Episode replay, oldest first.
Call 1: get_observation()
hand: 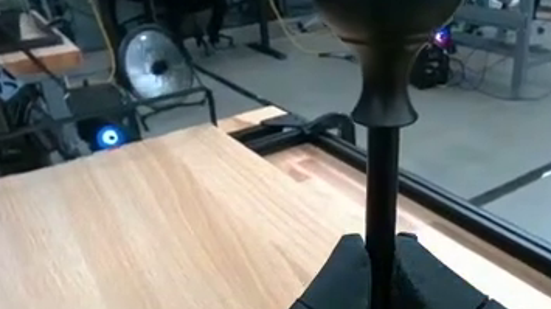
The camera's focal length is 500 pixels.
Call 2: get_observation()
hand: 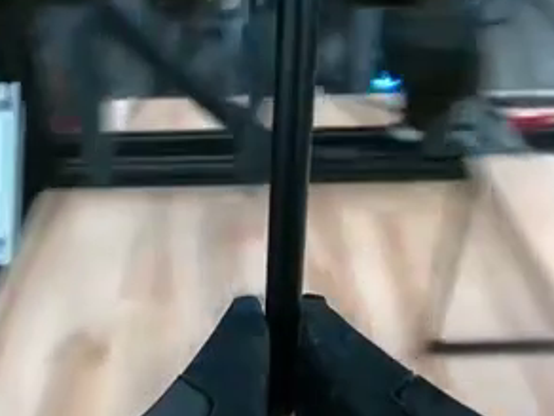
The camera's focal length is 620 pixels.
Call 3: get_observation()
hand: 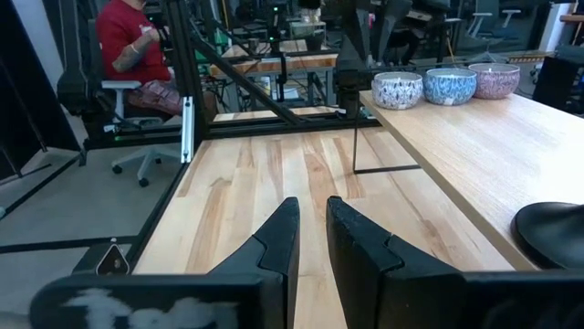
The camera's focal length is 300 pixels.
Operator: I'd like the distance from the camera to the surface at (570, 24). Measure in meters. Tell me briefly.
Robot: 3.42 meters, roughly.
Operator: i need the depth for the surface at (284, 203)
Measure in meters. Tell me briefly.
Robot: 0.10 meters from the camera.
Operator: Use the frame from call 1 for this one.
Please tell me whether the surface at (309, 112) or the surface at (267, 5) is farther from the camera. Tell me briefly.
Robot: The surface at (267, 5) is further.
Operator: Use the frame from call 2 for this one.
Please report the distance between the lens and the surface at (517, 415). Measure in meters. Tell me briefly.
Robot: Roughly 0.37 meters from the viewpoint.
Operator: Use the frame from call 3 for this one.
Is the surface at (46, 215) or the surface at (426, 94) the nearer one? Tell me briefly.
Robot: The closer one is the surface at (426, 94).
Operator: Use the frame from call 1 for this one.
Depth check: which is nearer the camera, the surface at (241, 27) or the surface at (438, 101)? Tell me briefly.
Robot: It looks like the surface at (438, 101) is nearer.
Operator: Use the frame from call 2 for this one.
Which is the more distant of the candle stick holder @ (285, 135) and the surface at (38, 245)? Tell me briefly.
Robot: The surface at (38, 245) lies farther out.
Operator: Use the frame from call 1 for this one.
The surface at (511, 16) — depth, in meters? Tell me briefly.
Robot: Its depth is about 3.12 meters.
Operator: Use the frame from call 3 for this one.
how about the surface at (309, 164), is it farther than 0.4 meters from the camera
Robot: yes
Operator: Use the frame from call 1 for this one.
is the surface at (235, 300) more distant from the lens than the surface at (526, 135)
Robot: no
